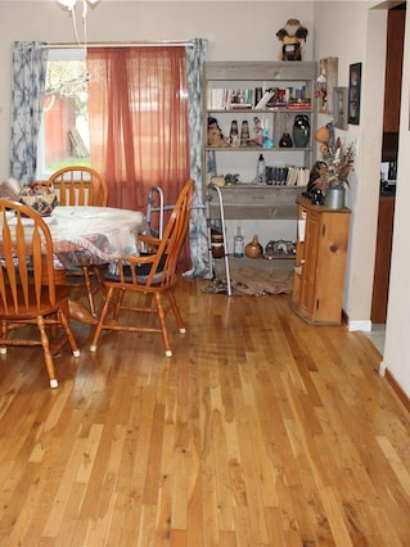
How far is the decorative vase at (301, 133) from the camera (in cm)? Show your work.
Endpoints: (301, 114), (301, 148)
True span ~ 28.3 cm
Span in pixels = 148 - 114 = 34 px
Focal length ~ 670 px
Depth = focal length * true span / span in pixels = 670 * 28.3 / 34 = 557.7 cm
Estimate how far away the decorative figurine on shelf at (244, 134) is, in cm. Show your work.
Endpoints: (244, 119), (244, 146)
True span ~ 23.3 cm
Span in pixels = 146 - 119 = 27 px
Depth = focal length * true span / span in pixels = 670 * 23.3 / 27 = 578.2 cm
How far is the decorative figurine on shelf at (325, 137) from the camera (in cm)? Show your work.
Endpoints: (325, 124), (325, 152)
True span ~ 21.1 cm
Span in pixels = 152 - 124 = 28 px
Depth = focal length * true span / span in pixels = 670 * 21.1 / 28 = 504.9 cm
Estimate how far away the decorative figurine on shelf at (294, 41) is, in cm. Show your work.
Endpoints: (291, 18), (291, 61)
True span ~ 34.9 cm
Span in pixels = 61 - 18 = 43 px
Depth = focal length * true span / span in pixels = 670 * 34.9 / 43 = 543.8 cm
